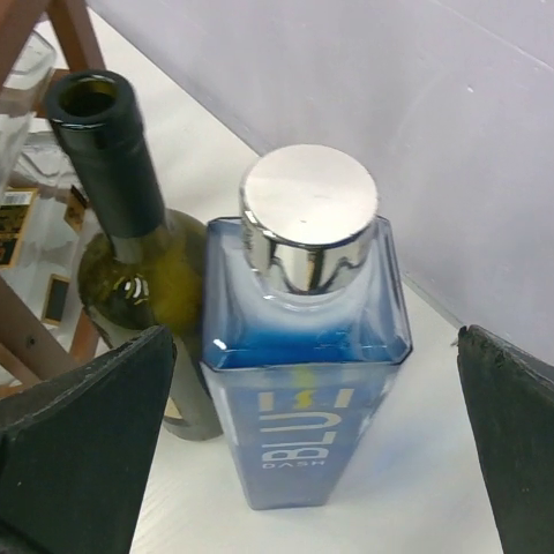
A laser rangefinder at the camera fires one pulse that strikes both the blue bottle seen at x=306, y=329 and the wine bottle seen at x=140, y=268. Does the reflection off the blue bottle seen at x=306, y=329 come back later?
no
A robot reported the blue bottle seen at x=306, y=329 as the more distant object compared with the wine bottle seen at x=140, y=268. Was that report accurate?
no
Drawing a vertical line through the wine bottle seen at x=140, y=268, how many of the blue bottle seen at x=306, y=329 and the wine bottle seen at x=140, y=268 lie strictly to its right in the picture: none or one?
one
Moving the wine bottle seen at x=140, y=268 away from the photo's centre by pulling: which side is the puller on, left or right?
left
